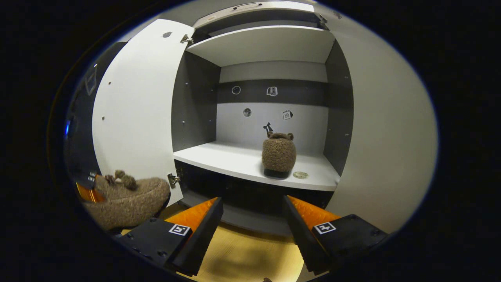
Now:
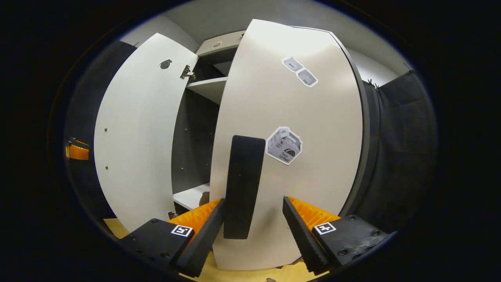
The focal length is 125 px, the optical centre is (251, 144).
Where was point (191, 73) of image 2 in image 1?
[189, 39]
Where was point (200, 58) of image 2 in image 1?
[196, 30]
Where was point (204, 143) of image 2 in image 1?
[205, 101]
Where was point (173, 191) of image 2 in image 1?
[174, 149]
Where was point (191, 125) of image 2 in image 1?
[191, 82]
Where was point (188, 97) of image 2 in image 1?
[187, 57]
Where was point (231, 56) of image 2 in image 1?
[225, 23]
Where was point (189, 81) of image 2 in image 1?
[188, 45]
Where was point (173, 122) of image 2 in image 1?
[174, 77]
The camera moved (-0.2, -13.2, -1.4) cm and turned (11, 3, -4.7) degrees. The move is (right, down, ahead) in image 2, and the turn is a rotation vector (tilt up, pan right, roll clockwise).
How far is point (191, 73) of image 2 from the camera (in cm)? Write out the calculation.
Same point in image 1: (189, 39)
Lens distortion: too large to triangulate
Estimated depth ~ 33.3 cm
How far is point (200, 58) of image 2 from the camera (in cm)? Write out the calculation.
Same point in image 1: (196, 30)
Lens distortion: too large to triangulate
Estimated depth ~ 35.2 cm
